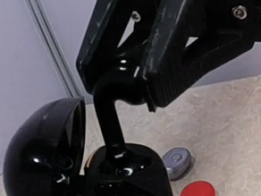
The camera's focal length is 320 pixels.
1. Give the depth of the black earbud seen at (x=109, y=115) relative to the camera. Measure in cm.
9.9 centimeters
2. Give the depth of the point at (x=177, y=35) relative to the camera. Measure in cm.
9.2 centimeters
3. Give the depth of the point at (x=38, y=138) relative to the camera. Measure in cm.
7.6 centimeters
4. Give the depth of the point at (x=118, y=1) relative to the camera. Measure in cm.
10.5 centimeters
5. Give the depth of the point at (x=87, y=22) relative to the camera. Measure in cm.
91.2 centimeters
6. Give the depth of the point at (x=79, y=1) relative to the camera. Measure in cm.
86.8 centimeters
